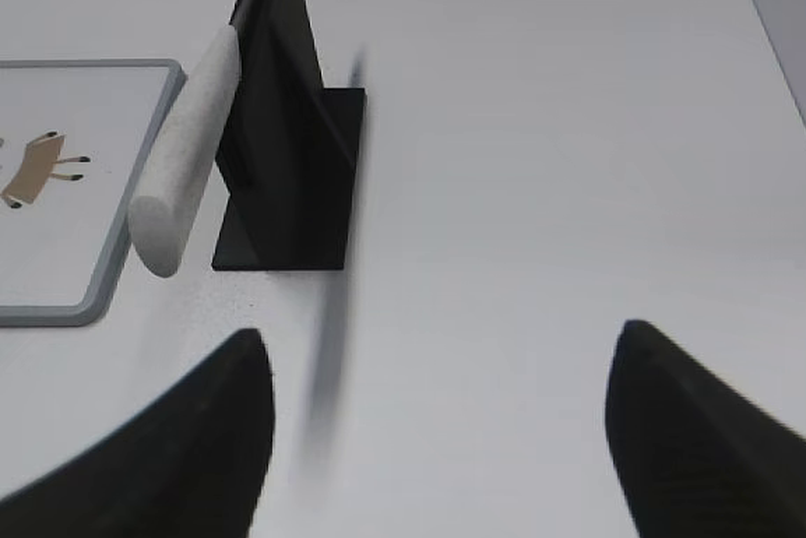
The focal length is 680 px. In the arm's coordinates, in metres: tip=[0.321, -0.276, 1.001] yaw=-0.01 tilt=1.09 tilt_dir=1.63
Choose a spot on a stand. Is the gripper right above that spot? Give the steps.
Stand: at (287, 137)
Going straight down, the gripper lands: below the image
Error right in the image ~ -0.103 m
Error up in the image ~ 0.229 m
Image right, in the arm's axes = (cos(yaw), sin(yaw)) = (cos(-0.01), sin(-0.01)) = (1.000, -0.010)
Image up, in the arm's axes = (-sin(yaw), cos(yaw)) = (0.010, 1.000)
Move = error right * image right + error up * image up = -0.103 * (1.000, -0.010) + 0.229 * (0.010, 1.000) = (-0.101, 0.230) m
Target = tip + move = (0.321, -0.276) + (-0.101, 0.230) = (0.220, -0.046) m
Distance to move = sqrt((-0.101)**2 + 0.230**2) = 0.251 m
Lined up (within 0.02 m)? 0.251 >= 0.02, so no
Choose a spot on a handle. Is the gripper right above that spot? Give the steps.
Handle: at (189, 153)
Going straight down, the gripper lands: below the image
Error right in the image ~ -0.103 m
Error up in the image ~ 0.134 m
Image right, in the arm's axes = (cos(yaw), sin(yaw)) = (cos(-0.01), sin(-0.01)) = (1.000, -0.010)
Image up, in the arm's axes = (-sin(yaw), cos(yaw)) = (0.010, 1.000)
Move = error right * image right + error up * image up = -0.103 * (1.000, -0.010) + 0.134 * (0.010, 1.000) = (-0.102, 0.135) m
Target = tip + move = (0.321, -0.276) + (-0.102, 0.135) = (0.219, -0.141) m
Distance to move = sqrt((-0.102)**2 + 0.135**2) = 0.169 m
Lined up (within 0.02 m)? 0.169 >= 0.02, so no
